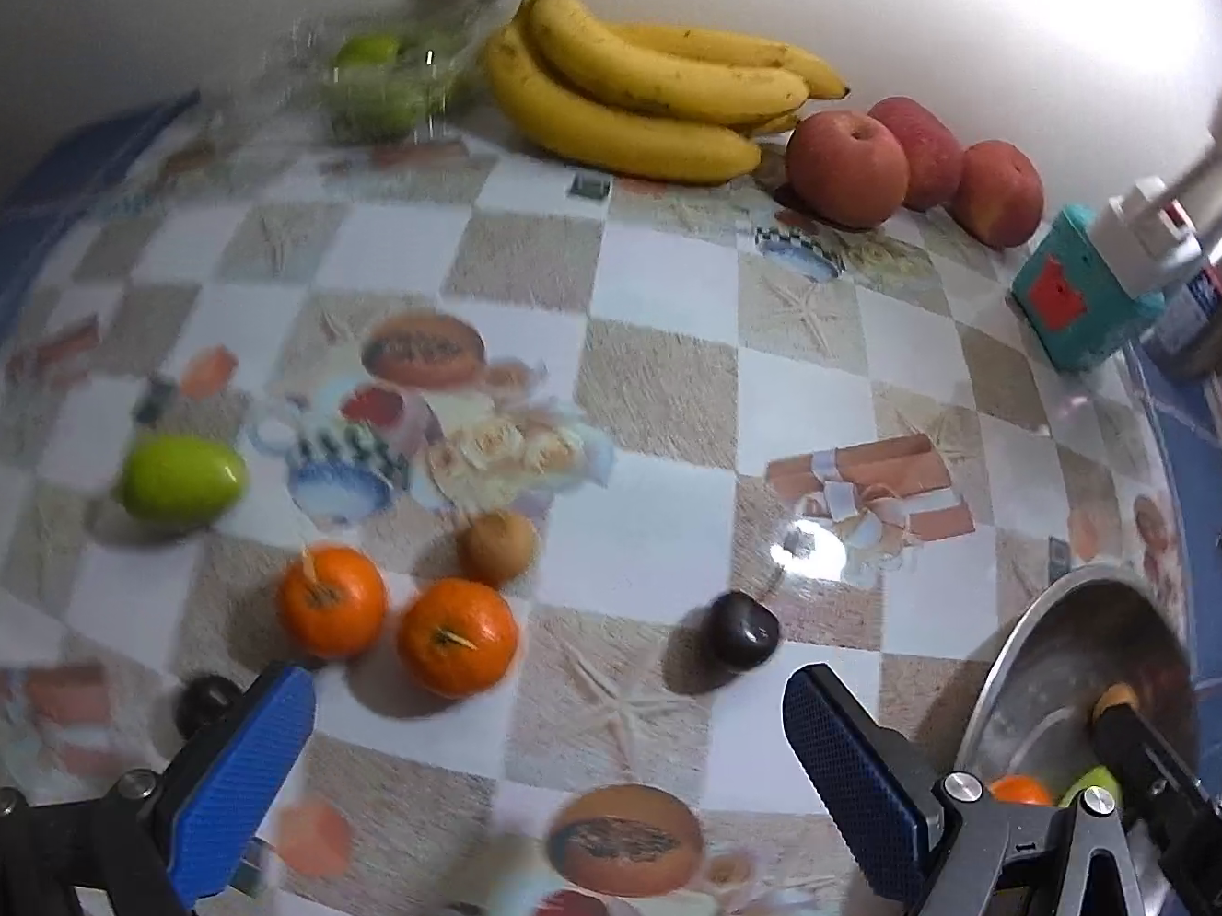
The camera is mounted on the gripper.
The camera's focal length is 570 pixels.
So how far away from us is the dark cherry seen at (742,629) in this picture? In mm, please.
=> 168 millimetres
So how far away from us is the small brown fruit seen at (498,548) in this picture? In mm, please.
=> 176 millimetres
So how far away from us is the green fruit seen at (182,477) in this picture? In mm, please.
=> 173 millimetres
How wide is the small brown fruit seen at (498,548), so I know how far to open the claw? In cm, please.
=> 2.7 centimetres
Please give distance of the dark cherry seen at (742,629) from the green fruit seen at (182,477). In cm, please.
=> 19.9 centimetres
